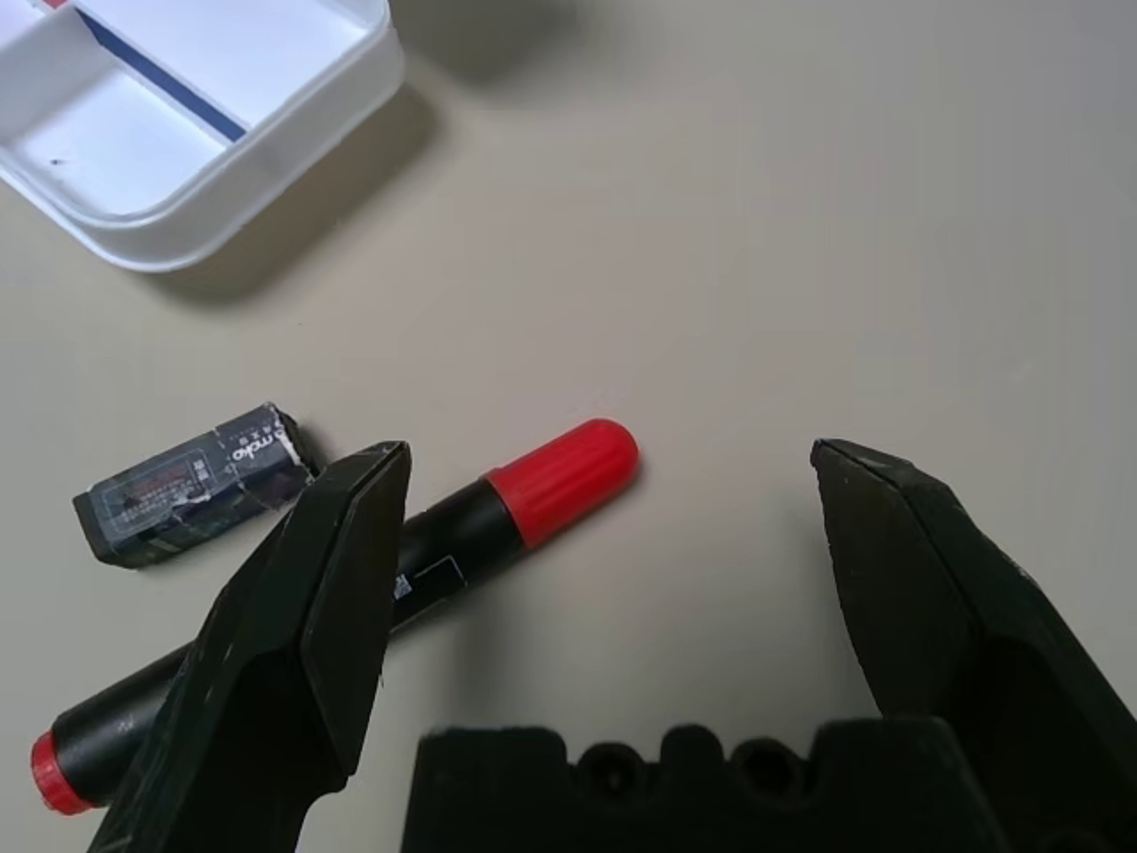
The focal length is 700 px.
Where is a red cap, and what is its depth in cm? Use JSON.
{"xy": [571, 475], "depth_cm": 15.0}
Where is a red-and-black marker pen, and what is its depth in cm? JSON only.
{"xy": [530, 498], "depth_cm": 14.6}
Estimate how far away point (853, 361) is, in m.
0.180
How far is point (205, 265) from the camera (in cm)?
17.3
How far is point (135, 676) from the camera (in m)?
0.132
